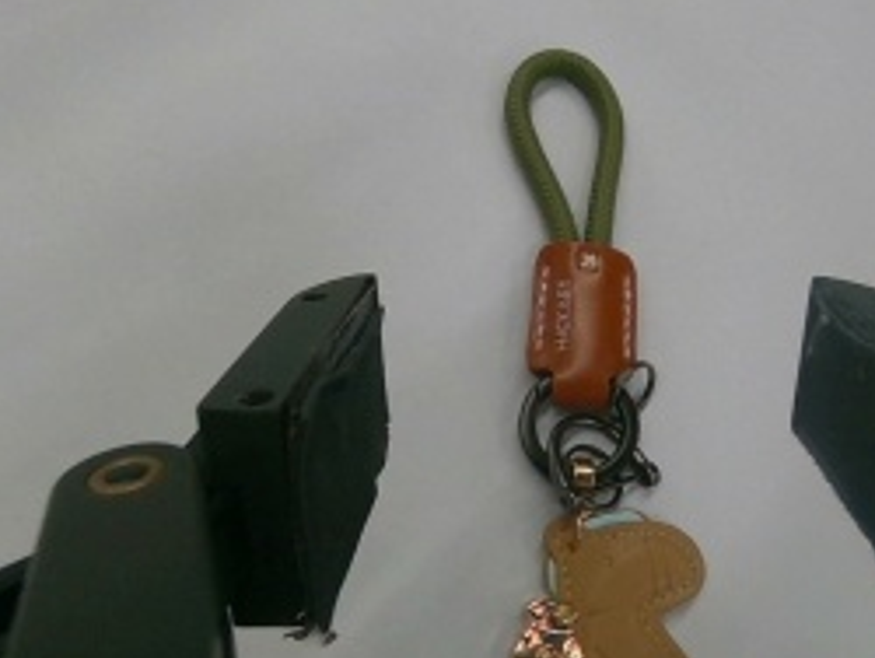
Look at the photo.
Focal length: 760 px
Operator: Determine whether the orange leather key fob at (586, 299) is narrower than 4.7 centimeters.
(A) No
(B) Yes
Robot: B
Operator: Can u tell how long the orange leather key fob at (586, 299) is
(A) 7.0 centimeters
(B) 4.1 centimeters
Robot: B
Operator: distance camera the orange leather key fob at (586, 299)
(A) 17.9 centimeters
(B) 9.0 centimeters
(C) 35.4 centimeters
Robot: A
